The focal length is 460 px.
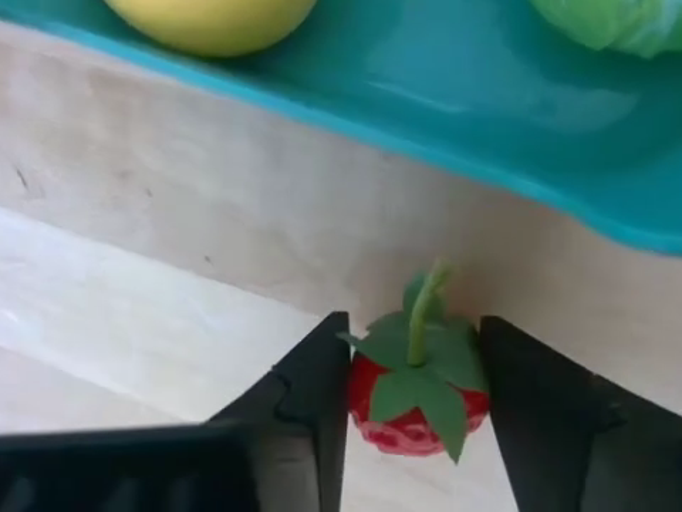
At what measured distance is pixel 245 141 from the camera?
4.70 inches

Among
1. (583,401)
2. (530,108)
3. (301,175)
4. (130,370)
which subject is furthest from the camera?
(130,370)

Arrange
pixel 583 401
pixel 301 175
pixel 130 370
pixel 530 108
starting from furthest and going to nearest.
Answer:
1. pixel 130 370
2. pixel 301 175
3. pixel 530 108
4. pixel 583 401

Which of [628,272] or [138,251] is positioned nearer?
[628,272]

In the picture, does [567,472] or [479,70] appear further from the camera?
[479,70]

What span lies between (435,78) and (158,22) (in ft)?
0.183

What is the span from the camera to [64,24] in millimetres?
86

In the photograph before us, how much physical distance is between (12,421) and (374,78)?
0.162 metres

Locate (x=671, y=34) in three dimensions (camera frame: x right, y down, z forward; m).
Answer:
(0.052, -0.035, 0.068)

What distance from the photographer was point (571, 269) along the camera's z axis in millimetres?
100

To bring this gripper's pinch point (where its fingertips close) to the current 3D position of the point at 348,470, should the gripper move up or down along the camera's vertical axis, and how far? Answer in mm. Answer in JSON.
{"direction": "down", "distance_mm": 39}

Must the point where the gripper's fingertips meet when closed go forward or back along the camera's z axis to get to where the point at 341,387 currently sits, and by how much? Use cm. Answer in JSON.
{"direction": "back", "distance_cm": 3.5}

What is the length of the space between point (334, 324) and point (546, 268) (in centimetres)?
5.0

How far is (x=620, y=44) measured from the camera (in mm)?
73

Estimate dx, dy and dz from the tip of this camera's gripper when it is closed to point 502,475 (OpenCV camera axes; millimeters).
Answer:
(21, 37, 6)

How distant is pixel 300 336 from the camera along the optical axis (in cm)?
12.4

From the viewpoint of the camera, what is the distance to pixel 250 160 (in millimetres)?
120

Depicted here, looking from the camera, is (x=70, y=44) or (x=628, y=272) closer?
(x=628, y=272)

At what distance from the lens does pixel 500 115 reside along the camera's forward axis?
0.322 ft

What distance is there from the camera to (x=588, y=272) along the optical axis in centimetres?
9.9

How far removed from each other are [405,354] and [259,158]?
6.2 cm

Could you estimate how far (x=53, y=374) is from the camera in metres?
0.154

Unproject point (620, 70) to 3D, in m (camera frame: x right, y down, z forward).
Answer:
(0.057, -0.038, 0.089)

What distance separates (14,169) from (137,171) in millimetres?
42

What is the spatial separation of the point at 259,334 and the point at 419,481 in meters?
0.059

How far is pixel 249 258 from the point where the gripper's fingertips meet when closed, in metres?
0.052

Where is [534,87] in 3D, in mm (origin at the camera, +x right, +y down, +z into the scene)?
(42, -36, 95)
